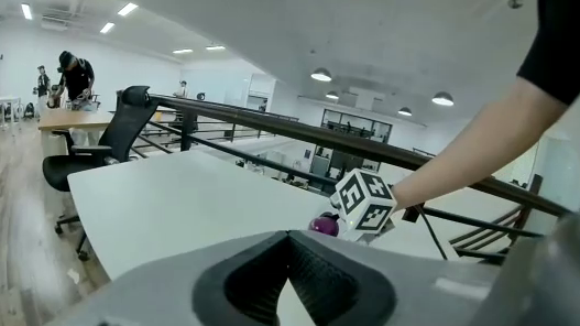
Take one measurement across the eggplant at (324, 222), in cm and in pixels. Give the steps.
Real size ≈ 5.2 cm
Opposite edges: (312, 219), (338, 226)
Size in pixels = √((338 - 312)² + (226 - 219)²) = 27 px
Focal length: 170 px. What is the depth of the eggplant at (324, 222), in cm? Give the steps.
Distance = focal length × real size / size in pixels = 170 × 5.2 / 27 = 32.7 cm
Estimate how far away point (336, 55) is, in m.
4.465
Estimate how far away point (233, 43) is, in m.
2.837
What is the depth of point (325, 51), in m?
4.364
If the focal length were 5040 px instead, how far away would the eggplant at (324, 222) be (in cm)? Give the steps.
Distance = focal length × real size / size in pixels = 5040 × 5.2 / 27 = 970.7 cm
